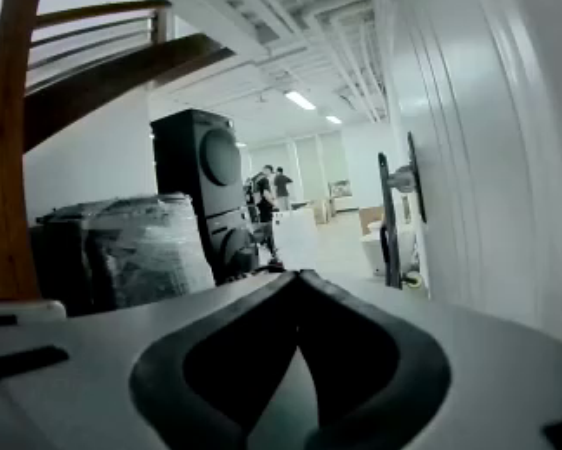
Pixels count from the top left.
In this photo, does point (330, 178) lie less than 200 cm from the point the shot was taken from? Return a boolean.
false
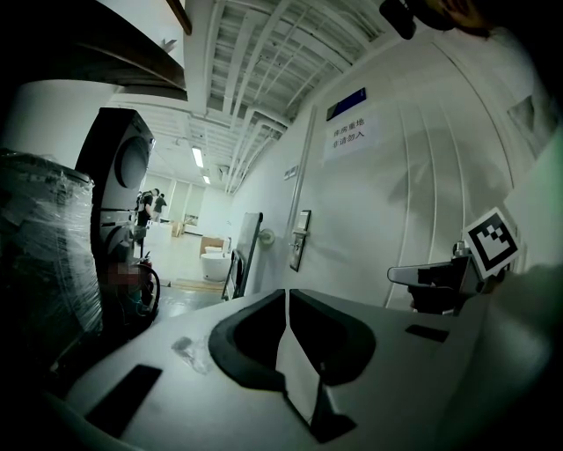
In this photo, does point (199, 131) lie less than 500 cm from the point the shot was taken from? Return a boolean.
true
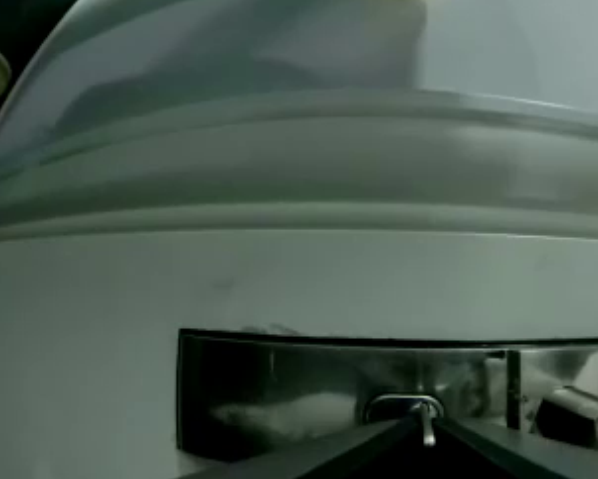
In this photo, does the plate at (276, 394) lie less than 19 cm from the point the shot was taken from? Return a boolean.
true
